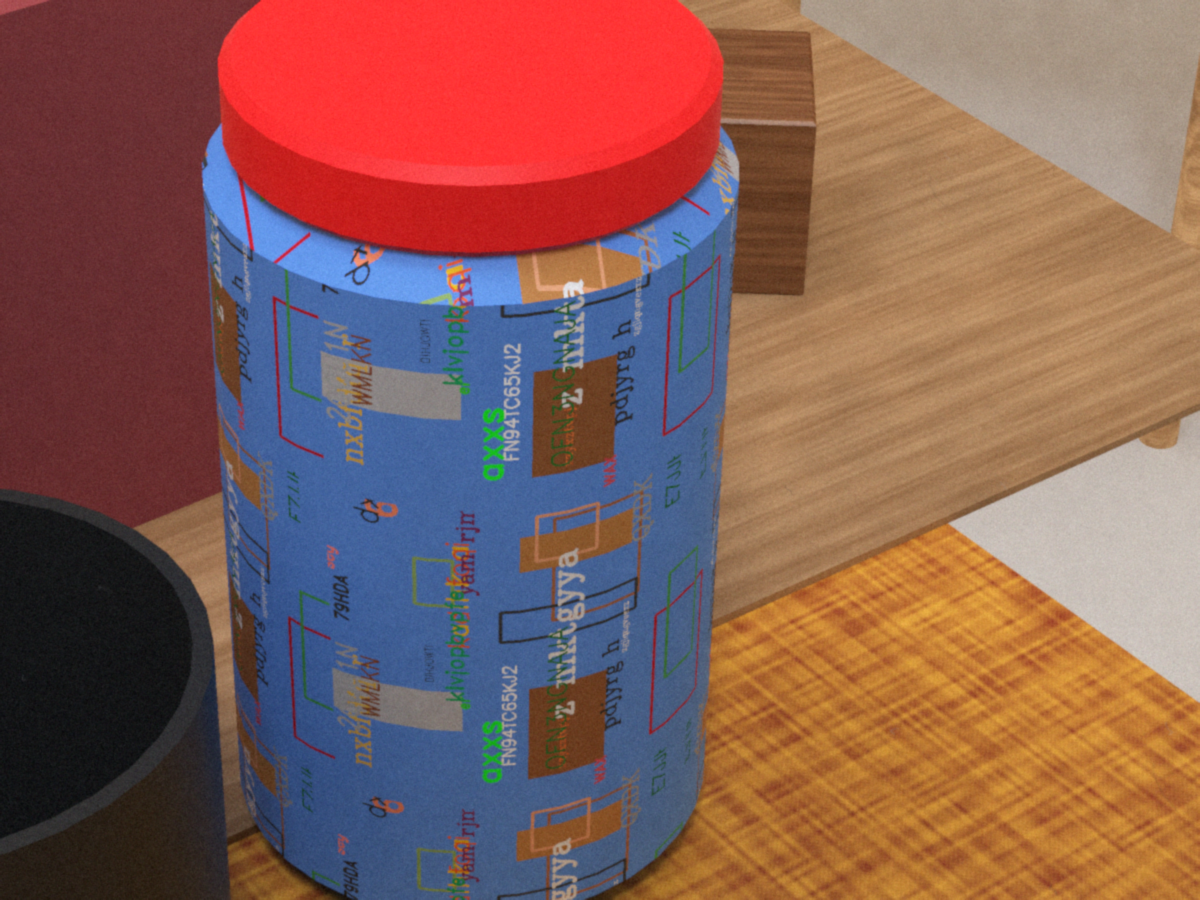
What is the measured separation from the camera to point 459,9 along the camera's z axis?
0.448 metres

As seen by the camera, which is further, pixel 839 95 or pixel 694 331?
pixel 839 95

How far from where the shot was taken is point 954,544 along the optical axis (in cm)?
58.8

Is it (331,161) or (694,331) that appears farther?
(694,331)

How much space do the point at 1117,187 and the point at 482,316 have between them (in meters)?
1.994

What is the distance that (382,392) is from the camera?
0.425 meters

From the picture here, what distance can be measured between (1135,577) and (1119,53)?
77.0cm

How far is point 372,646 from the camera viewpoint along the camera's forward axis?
1.490 feet

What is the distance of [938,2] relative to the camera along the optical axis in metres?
2.621

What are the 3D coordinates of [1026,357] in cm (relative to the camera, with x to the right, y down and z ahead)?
(9.5, -2.1, 64.3)

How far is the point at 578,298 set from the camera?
1.371ft

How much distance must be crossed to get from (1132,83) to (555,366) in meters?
2.152

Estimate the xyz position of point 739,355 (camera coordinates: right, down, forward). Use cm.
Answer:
(3.1, -2.1, 64.0)

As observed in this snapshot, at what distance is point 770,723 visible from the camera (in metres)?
0.541

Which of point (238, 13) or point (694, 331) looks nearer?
point (694, 331)

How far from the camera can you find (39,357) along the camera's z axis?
546mm

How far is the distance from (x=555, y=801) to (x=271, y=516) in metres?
0.068

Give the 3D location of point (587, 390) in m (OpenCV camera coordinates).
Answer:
(-0.002, -0.009, 0.428)

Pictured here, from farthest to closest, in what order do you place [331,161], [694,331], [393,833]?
[393,833] > [694,331] > [331,161]

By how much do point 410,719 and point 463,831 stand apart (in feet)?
0.081

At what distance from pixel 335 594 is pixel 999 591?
17.4cm

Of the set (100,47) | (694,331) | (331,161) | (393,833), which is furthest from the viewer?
(100,47)

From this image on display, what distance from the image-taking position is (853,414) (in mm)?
622
